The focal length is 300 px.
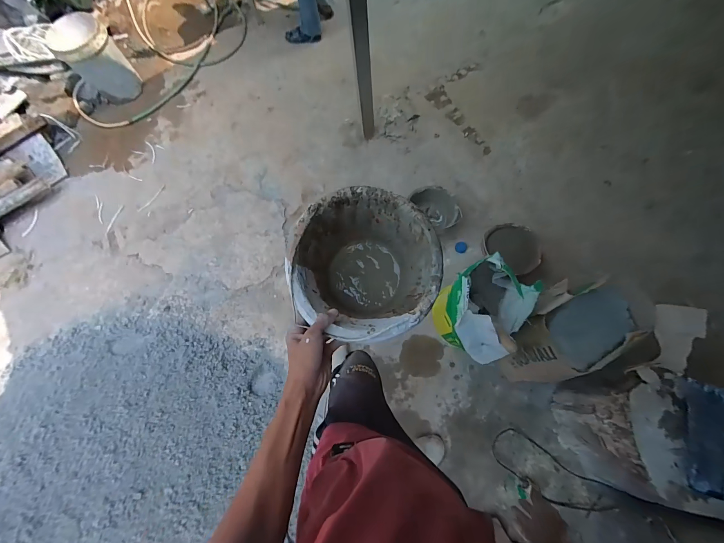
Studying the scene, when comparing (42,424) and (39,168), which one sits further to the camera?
(39,168)

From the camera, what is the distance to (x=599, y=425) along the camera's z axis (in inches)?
39.75

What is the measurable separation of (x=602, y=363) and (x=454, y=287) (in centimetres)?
47.6

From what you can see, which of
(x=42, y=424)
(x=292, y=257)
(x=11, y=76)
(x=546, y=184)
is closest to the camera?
(x=292, y=257)

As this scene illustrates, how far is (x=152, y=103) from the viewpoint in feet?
6.12

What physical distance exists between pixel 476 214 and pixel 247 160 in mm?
1266

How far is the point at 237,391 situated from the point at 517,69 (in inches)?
90.64

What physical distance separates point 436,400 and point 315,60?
6.822 ft

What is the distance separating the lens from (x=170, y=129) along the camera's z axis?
182.5 cm

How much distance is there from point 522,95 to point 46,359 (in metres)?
2.80

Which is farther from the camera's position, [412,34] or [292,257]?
[412,34]

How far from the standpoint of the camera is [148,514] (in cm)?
95.4

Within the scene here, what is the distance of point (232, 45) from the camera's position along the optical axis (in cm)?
198.3

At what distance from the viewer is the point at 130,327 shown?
4.803 feet

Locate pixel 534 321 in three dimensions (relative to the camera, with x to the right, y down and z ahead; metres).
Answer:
(0.566, 0.166, 0.999)

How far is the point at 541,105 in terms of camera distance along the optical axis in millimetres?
1692

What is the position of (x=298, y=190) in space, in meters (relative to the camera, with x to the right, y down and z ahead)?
(-0.341, -0.433, 1.624)

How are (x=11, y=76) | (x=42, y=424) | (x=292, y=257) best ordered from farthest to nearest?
(x=11, y=76)
(x=42, y=424)
(x=292, y=257)

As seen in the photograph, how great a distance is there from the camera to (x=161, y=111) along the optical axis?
1855 millimetres

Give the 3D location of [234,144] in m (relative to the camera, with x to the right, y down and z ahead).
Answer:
(-0.727, -0.720, 1.735)

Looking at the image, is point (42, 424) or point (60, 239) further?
point (60, 239)

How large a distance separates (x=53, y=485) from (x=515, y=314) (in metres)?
1.53

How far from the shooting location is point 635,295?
3.283ft
